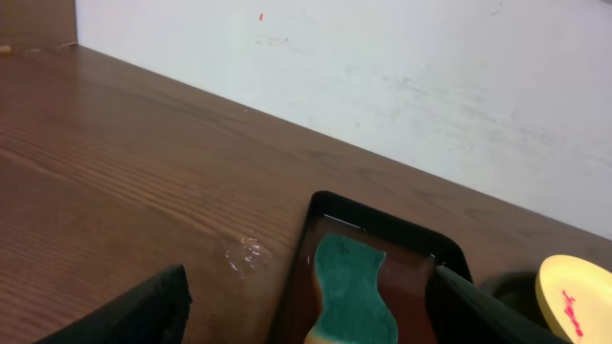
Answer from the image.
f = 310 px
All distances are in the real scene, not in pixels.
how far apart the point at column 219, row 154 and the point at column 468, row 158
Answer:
17.9 in
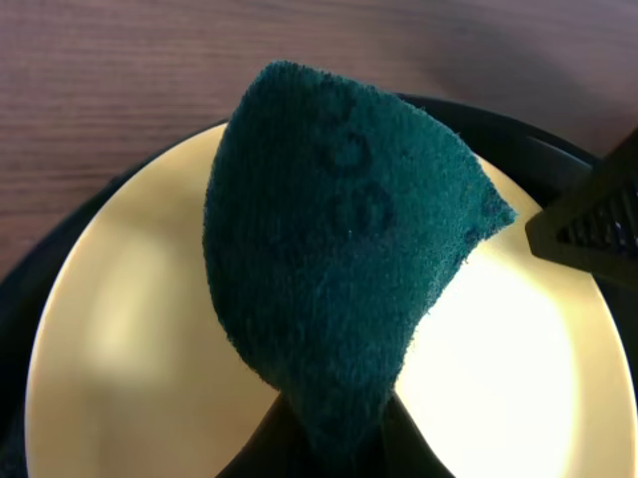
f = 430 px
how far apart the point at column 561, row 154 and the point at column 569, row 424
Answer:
5.4 in
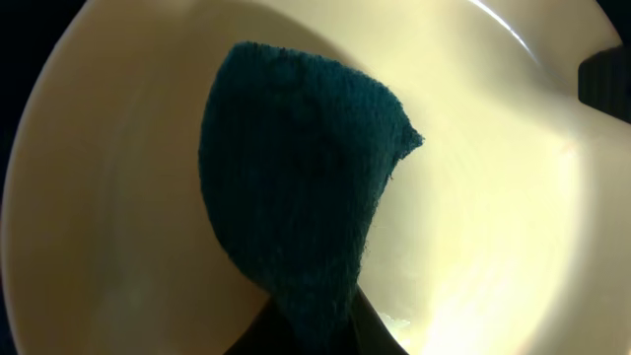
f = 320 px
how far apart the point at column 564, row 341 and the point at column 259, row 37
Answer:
5.9 in
